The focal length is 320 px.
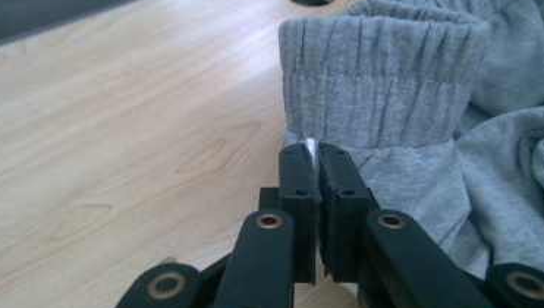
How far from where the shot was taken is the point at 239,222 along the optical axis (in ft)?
0.555

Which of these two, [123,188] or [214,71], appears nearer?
[123,188]

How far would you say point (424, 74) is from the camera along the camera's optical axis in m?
0.148

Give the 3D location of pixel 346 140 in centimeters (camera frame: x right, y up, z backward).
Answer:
(3.6, 0.7, -15.4)

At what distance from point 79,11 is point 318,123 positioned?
1548 mm

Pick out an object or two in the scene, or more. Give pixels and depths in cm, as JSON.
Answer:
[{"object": "fabric", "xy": [377, 87], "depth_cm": 15.1}]

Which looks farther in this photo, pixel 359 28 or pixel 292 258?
pixel 359 28

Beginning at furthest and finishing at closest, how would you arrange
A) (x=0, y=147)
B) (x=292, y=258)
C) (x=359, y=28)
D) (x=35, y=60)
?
(x=35, y=60) > (x=0, y=147) > (x=359, y=28) > (x=292, y=258)

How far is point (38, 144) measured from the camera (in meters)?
0.199

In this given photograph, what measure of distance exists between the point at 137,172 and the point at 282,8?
19.4 centimetres

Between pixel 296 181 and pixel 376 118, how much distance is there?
0.271ft

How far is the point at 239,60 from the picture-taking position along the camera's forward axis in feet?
0.802

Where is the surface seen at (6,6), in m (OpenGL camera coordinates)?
(-1.107, 0.616, -1.344)

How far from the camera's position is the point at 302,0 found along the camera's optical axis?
30.2 cm

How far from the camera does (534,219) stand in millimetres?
164

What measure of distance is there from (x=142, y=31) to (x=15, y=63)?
9.6 cm

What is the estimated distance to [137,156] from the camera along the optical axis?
0.194 m

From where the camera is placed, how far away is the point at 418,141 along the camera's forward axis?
158 millimetres
